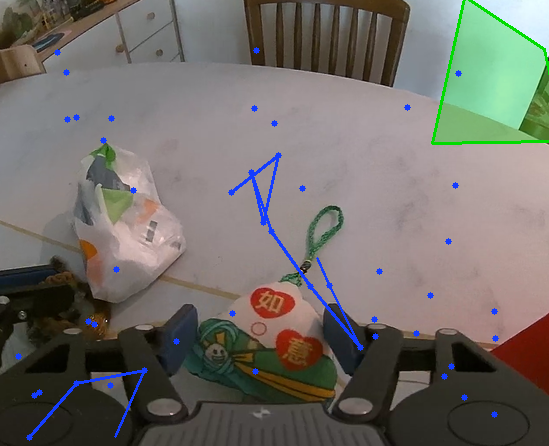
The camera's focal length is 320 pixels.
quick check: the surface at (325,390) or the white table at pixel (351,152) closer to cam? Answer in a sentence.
Of the surface at (325,390) and the white table at pixel (351,152), the lower depth value goes to the surface at (325,390).
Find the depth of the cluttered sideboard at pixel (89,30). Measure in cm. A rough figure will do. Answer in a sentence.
The depth of the cluttered sideboard at pixel (89,30) is 59 centimetres.
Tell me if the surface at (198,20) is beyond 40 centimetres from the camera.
Yep.
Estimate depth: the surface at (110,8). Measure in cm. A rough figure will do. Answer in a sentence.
The z-distance from the camera to the surface at (110,8) is 67 centimetres.
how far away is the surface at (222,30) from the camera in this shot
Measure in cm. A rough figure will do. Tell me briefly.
The surface at (222,30) sits 98 centimetres from the camera.
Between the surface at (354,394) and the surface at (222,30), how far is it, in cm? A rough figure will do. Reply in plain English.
Straight-line distance, the surface at (222,30) to the surface at (354,394): 117 centimetres.
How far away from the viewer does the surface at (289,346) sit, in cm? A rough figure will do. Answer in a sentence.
The photo places the surface at (289,346) at a depth of 15 centimetres.
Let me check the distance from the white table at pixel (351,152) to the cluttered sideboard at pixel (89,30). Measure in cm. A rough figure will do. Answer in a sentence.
The white table at pixel (351,152) and the cluttered sideboard at pixel (89,30) sit about 72 centimetres from each other.
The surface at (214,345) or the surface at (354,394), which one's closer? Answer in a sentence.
Depth-wise, of the surface at (354,394) and the surface at (214,345), the nearer is the surface at (354,394).
